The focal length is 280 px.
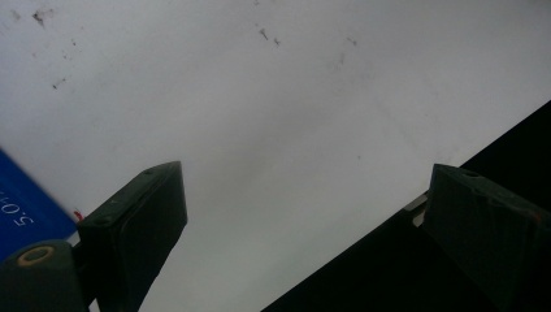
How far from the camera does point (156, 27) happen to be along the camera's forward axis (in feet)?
0.606

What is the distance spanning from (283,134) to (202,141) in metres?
0.058

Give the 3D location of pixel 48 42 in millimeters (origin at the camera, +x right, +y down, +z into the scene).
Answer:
(-149, -75, 183)

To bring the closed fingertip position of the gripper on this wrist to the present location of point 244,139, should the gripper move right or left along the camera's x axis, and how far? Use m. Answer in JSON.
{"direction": "left", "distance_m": 0.032}

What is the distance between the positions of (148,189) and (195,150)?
0.417 ft

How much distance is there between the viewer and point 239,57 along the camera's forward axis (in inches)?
7.51

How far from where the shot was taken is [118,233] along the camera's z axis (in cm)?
6.1

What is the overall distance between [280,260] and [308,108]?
0.118m

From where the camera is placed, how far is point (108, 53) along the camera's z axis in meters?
0.186

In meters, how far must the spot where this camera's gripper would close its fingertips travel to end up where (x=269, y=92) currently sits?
0.098

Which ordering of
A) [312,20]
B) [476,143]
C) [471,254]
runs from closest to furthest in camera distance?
[471,254]
[312,20]
[476,143]

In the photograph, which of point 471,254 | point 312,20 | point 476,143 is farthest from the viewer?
point 476,143

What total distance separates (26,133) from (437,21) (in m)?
0.293

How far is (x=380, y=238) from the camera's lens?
0.220 metres

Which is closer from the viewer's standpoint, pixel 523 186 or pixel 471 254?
pixel 471 254

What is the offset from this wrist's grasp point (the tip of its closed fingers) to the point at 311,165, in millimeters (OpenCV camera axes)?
(16, -1, 93)

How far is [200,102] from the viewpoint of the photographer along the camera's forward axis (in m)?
0.195

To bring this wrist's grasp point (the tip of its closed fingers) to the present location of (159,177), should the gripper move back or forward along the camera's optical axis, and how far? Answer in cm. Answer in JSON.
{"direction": "back", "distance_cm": 3.0}

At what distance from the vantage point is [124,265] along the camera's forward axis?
6.3 centimetres

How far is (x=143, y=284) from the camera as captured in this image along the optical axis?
0.237ft

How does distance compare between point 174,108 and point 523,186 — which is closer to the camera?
point 174,108

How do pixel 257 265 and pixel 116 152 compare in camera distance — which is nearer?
pixel 116 152

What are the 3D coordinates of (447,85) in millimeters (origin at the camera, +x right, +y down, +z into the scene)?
(123, -51, 201)

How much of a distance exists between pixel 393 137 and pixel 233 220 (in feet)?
0.436

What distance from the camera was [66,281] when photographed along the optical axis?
0.054 metres

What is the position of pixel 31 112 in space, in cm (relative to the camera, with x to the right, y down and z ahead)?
(-16.6, -3.0, 19.1)

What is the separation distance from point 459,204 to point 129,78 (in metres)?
0.199
